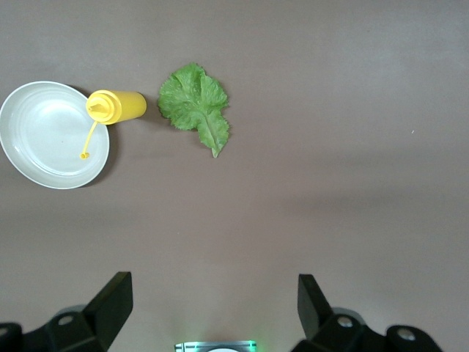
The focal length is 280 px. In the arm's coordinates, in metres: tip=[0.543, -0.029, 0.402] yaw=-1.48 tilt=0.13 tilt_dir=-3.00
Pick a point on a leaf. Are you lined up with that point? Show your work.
Leaf: at (193, 100)
Where the gripper would land: (227, 157)
Gap right in the image ≈ -0.060 m
Gap up in the image ≈ 0.108 m
Image right, in the arm's axes = (cos(yaw), sin(yaw)) = (cos(-1.48), sin(-1.48)) = (0.091, -0.996)
Image up, in the arm's axes = (-sin(yaw), cos(yaw)) = (0.996, 0.091)
Move = gap right × image right + gap up × image up = -0.060 × (0.091, -0.996) + 0.108 × (0.996, 0.091) = (0.102, 0.070) m
Goal = tip + move = (0.543, -0.029) + (0.102, 0.070) = (0.645, 0.041) m
Length of the move = √(0.102² + 0.070²) = 0.124 m
Lined up (within 0.02 m)? 0.124 ≥ 0.02, so no
